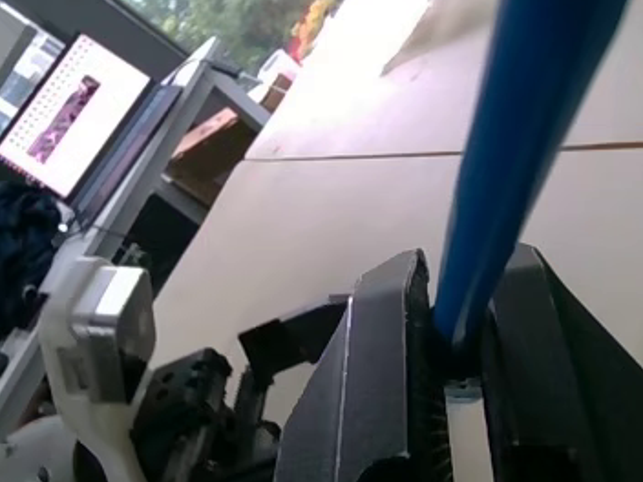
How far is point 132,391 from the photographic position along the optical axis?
0.271m

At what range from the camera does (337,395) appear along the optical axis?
72mm

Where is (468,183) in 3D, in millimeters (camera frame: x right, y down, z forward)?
(12, -5, 59)

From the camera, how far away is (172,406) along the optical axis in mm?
275

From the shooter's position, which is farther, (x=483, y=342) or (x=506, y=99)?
(x=483, y=342)

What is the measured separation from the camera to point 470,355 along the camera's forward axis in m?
0.077

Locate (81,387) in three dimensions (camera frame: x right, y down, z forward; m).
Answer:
(-0.083, 0.051, 0.260)

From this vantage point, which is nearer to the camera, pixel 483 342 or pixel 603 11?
pixel 603 11

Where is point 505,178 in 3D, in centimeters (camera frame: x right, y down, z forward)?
(1.5, -0.5, 5.8)

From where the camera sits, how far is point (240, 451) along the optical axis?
284 mm

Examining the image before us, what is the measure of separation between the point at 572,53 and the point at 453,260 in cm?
2.3

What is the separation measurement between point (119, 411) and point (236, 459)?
1.90 inches

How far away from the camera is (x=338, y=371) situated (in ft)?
0.245

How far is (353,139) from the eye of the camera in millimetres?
543

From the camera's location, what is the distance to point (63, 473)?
0.295 meters

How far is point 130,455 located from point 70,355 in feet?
0.148

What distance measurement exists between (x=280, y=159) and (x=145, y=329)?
38.0cm

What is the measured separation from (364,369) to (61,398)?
0.710 ft

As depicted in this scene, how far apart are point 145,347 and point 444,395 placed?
0.724 ft

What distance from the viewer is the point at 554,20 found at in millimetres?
45
